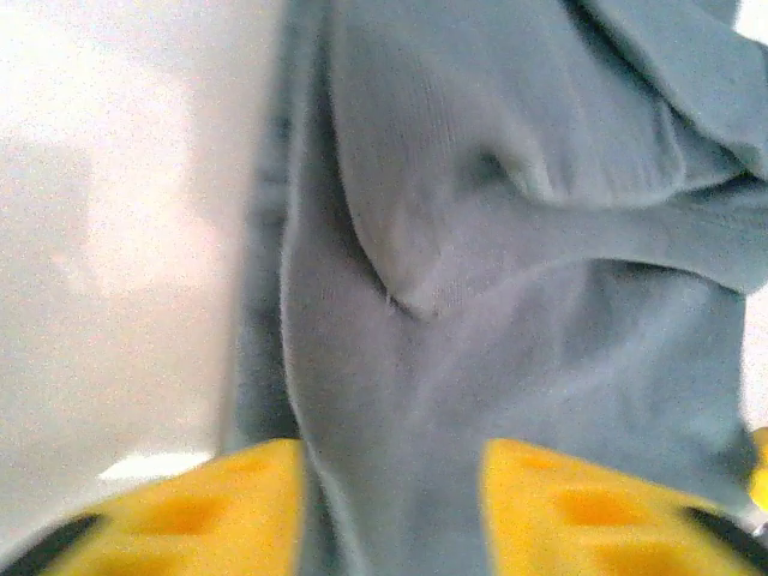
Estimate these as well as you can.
After a 20 cm push forward along its pointing axis, is the end effector still shy of the grey cloth at pixel x=478, y=257?

no

How far vertically does the grey cloth at pixel x=478, y=257 sit from the gripper's forward line, in the gripper's own frame? Answer in a sentence.

According to the wrist camera, the grey cloth at pixel x=478, y=257 sits relative to the claw's center line at 1.2 cm up.

Should the TCP slide left or right to align with the grey cloth at pixel x=478, y=257? Answer in a sentence.

Measured against the claw, the grey cloth at pixel x=478, y=257 lies right.

